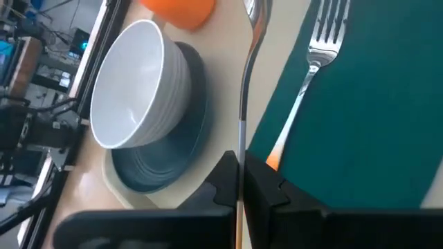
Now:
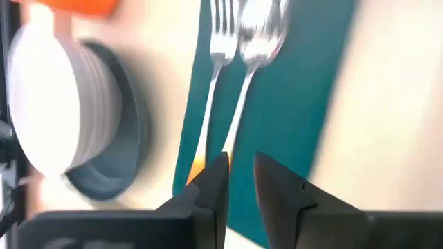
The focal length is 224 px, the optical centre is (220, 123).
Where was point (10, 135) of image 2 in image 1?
[75, 122]
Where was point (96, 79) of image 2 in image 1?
[178, 69]
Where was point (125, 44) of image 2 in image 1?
[205, 55]
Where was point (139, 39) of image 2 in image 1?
[219, 51]
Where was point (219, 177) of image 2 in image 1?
on the gripper
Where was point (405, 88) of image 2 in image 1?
out of view
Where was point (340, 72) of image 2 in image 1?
out of view
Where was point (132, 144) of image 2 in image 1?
[185, 143]
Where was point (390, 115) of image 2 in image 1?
out of view
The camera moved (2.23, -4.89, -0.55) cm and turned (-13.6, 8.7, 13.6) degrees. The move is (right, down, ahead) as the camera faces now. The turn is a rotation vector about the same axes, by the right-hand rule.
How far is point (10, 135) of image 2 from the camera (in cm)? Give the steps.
Same point in image 1: (75, 122)
Lens distortion: small
With the camera's turn undone = (75, 122) rotated by (13.6, -8.7, -13.6) degrees = (17, 109)
Disparity in y = 109 − 135 = -26 px
Pixels from centre = 109 − 123 = -14 px
Depth = (focal length × move down − pixels from centre × move ahead) / disparity = (224 × (-4.89) − (-14) × (-0.55)) / (-26) = (-1095.36 − 7.7) / (-26) = -1103.06 / (-26) = 42.4 cm
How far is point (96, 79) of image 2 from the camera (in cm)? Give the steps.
Same point in image 1: (178, 69)
Lens distortion: small
With the camera's turn undone = (178, 69) rotated by (13.6, -8.7, -13.6) degrees = (116, 22)
Disparity in y = 22 − 79 = -57 px
Pixels from centre = 22 − 123 = -101 px
Depth = (focal length × move down − pixels from centre × move ahead) / disparity = (224 × (-4.89) − (-101) × (-0.55)) / (-57) = (-1095.36 − 55.55) / (-57) = -1150.91 / (-57) = 20.2 cm
